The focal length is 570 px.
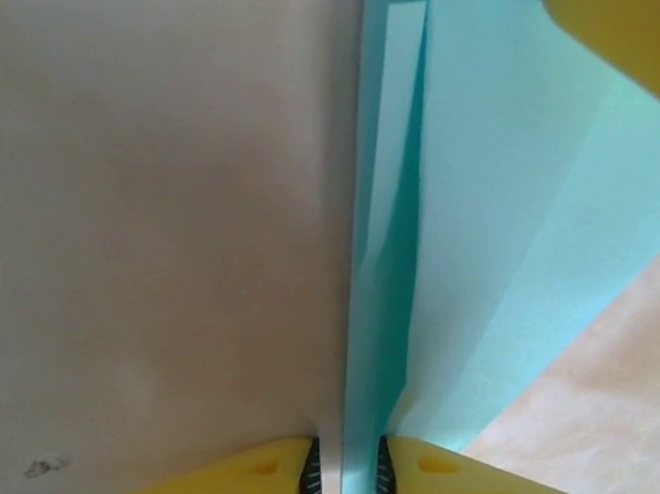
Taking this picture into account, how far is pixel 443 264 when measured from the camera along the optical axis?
8.1 cm

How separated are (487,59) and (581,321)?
52 millimetres

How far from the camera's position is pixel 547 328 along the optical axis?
0.311 feet

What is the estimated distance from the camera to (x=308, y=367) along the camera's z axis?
0.084m

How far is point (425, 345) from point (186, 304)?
0.122 ft

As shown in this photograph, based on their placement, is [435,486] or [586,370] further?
[586,370]

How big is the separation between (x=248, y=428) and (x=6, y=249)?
0.042 meters

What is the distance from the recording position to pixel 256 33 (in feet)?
0.203

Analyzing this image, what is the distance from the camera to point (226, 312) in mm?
76

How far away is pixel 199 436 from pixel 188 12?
0.058 metres

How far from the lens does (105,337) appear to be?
0.236 feet

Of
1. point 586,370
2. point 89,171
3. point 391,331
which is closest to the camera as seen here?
point 89,171

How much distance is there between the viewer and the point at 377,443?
0.094 m

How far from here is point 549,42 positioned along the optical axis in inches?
2.73

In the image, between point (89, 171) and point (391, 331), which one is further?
point (391, 331)

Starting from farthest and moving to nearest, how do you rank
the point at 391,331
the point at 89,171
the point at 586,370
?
the point at 586,370
the point at 391,331
the point at 89,171

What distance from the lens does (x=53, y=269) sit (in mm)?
66

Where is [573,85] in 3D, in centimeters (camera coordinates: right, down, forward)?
(3.2, -2.1, 7.3)

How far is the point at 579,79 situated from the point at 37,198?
0.068 meters

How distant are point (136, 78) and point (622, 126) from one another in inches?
2.56

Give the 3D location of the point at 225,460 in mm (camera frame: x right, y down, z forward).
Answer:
(-16, 33, 87)

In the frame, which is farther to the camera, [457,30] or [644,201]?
[644,201]

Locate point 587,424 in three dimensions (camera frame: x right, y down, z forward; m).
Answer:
(0.053, 0.036, 0.112)
